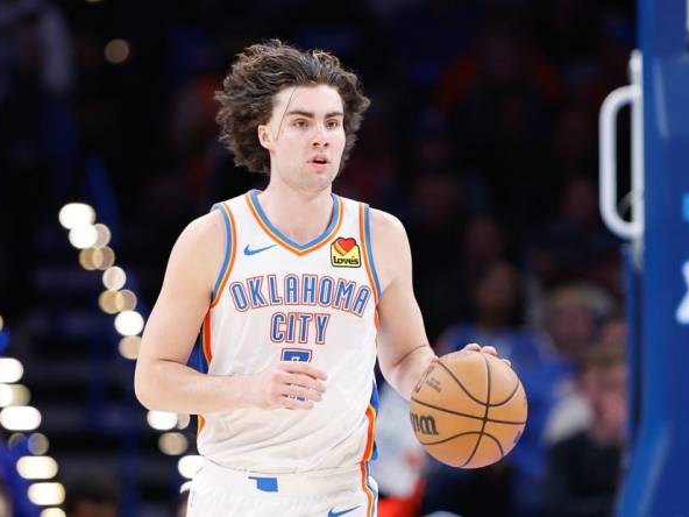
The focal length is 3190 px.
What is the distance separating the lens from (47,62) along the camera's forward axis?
2325cm

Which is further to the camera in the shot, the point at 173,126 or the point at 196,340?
the point at 173,126

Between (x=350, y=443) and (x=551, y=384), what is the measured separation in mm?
9976

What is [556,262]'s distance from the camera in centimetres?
2071

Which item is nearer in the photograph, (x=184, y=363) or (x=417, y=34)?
(x=184, y=363)

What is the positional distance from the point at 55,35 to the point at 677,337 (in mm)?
13295

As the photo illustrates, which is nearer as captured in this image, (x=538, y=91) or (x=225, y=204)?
(x=225, y=204)

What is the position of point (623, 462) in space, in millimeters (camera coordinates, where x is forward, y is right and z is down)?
(16168, 1412, 1035)

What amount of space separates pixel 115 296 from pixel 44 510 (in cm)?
339

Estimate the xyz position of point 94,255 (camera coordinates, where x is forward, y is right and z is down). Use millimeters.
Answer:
(22768, -1783, -21)

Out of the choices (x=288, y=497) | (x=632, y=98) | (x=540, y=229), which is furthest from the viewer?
(x=540, y=229)

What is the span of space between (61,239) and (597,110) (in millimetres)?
4257

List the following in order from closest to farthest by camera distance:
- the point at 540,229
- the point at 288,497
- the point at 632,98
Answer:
the point at 288,497 → the point at 632,98 → the point at 540,229

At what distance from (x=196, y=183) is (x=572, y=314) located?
4633 mm

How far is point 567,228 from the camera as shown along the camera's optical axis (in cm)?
2120

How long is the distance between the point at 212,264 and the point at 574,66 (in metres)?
15.2

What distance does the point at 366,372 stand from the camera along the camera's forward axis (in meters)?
9.10

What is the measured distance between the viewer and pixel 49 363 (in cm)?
2275

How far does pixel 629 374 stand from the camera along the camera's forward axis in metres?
13.8

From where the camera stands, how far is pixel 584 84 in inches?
914

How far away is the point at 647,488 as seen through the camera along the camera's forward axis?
1028 centimetres

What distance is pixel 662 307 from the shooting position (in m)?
10.3

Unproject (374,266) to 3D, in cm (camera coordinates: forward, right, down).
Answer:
(916, 9, 2)
